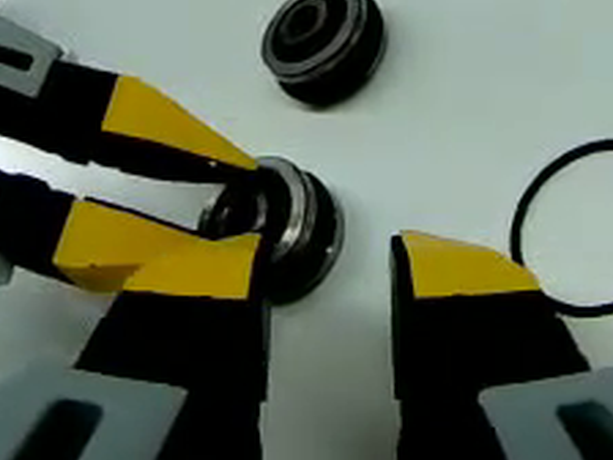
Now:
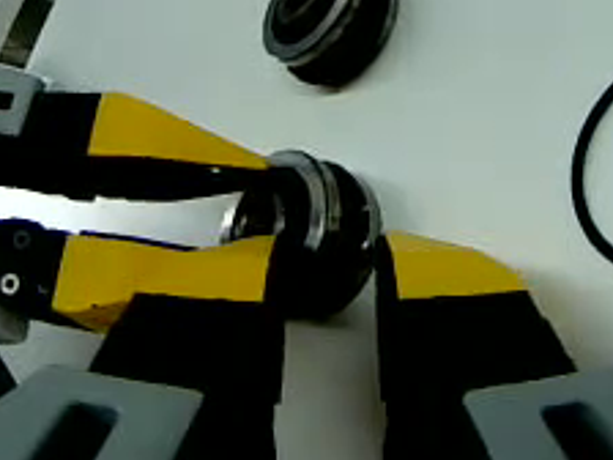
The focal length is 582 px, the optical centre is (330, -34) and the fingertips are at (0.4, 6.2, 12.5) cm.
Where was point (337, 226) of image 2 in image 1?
[310, 230]
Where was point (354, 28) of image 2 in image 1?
[348, 61]
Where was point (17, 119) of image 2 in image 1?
[35, 82]
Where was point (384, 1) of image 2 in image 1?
[377, 40]
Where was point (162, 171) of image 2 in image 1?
[165, 155]
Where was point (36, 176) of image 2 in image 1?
[36, 133]
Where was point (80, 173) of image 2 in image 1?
[86, 142]
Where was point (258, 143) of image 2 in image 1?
[249, 145]
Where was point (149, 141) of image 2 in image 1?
[157, 126]
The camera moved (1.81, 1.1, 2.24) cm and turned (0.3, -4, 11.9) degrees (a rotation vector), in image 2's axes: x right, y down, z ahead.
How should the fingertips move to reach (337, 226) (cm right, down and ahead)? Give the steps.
Same point in image 1: (310, 230)
Lens distortion: large, but it has little effect on this depth
With the camera's turn undone = (310, 230) rotated by (-0.3, 4, -11.9) degrees = (406, 229)
Shift in x = 406 - 337 = 69 px
Pixels from centre = 406 - 330 = 76 px
Depth = (focal length * move right - pixels from centre * move ahead) / shift = (582 * 1.81 - 76 * 2.24) / 69 = (1053.42 - 170.24) / 69 = 883.18 / 69 = 12.8 cm
Right of the camera ~ 0.2 cm
Down from the camera ~ 6.1 cm
Offset = (right, down, depth) - fingertips = (0.2, 6.1, 12.8) - (0.4, 6.2, 12.5) = (-0.2, -0.1, 0.3) cm
If I closed now, would that point be between the fingertips? yes
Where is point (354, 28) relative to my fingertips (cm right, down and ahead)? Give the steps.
Same point in image 1: (348, 61)
Lens distortion: small
With the camera's turn undone = (348, 61) rotated by (-0.3, 4, -11.9) degrees = (408, 55)
Shift in x = 408 - 354 = 54 px
Pixels from centre = 408 - 330 = 78 px
Depth = (focal length * move right - pixels from centre * move ahead) / shift = (582 * 1.81 - 78 * 2.24) / 54 = (1053.42 - 174.72) / 54 = 878.7 / 54 = 16.3 cm
Right of the camera = (x - centre x) * depth / focal length = (354 - 330) * 16.3 / 582 = 0.7 cm
Down from the camera = (y - centre y) * depth / focal length = (28 - (-34)) * 16.3 / 582 = 1.7 cm
Offset = (right, down, depth) - fingertips = (0.7, 1.7, 16.3) - (0.4, 6.2, 12.5) = (0.3, -4.5, 3.8) cm
If I closed now, would that point be between the fingertips? no
